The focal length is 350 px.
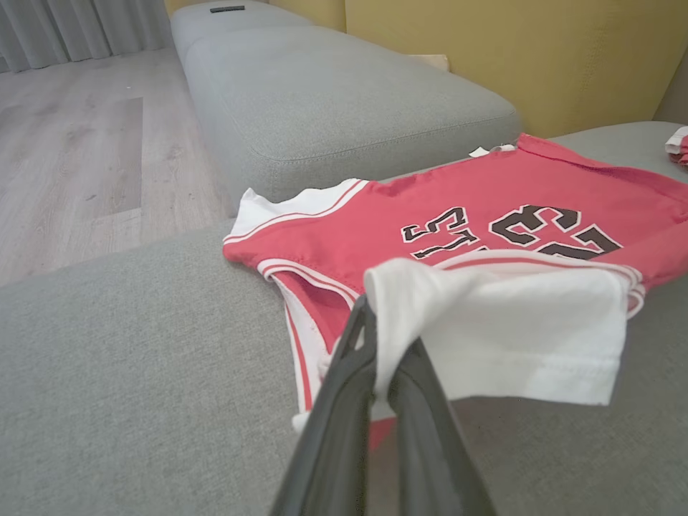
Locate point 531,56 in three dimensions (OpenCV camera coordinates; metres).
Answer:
(0.376, -0.407, 0.677)

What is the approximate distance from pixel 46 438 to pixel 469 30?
1.00 m

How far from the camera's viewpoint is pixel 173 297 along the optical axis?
0.889 feet

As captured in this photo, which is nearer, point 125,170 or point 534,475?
point 534,475

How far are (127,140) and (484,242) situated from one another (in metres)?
1.66

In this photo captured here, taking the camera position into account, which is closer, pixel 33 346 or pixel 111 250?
pixel 33 346

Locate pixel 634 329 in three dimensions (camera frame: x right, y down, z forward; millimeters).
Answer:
(189, 46, 206)

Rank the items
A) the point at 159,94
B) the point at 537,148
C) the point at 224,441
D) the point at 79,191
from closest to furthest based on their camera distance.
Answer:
the point at 224,441 → the point at 537,148 → the point at 79,191 → the point at 159,94

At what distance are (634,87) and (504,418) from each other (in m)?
0.79

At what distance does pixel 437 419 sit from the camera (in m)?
0.06

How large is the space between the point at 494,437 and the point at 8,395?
288mm

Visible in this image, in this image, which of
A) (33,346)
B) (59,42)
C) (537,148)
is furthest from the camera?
(59,42)

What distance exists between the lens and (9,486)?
0.577 ft

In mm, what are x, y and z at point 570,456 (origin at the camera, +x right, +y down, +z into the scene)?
(113, 99, 157)

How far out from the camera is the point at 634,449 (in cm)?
15.6

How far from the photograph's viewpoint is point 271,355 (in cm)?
21.8

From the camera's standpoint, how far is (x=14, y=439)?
0.643 feet

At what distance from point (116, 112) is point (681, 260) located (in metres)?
2.22

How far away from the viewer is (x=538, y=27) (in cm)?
64.6

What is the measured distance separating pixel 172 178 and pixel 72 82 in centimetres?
180.3

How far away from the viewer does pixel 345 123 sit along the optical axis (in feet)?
1.93

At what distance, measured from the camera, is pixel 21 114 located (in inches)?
75.05

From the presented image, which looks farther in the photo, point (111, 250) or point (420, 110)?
point (111, 250)
